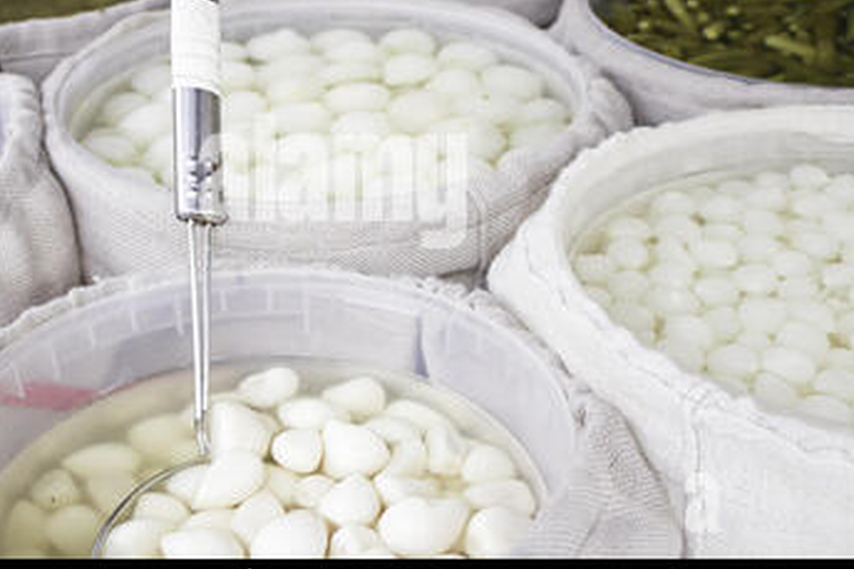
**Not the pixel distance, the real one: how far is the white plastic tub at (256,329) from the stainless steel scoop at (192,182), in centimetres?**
11.8 cm

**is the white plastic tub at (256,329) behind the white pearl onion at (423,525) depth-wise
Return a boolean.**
True

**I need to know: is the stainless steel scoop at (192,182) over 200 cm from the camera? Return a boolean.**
False

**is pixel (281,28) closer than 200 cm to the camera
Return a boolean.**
True

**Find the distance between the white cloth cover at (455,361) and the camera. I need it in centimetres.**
80.1 cm

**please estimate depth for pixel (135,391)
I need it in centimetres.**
80.9 cm

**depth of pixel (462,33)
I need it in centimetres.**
111.4 cm

